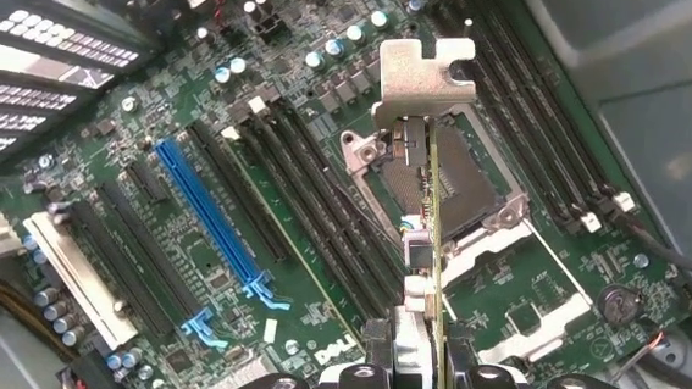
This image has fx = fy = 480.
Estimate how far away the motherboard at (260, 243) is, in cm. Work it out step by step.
Physical size ≈ 32.2 cm
Endpoints: (72, 347), (566, 77)
Size in pixels = √((566 − 72)² + (347 − 77)²) = 563 px
Distance from the camera = focal length × physical size / size in pixels = 480 × 32.2 / 563 = 27.5 cm
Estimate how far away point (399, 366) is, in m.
0.12
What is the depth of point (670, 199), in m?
0.24
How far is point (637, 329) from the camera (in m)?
0.28
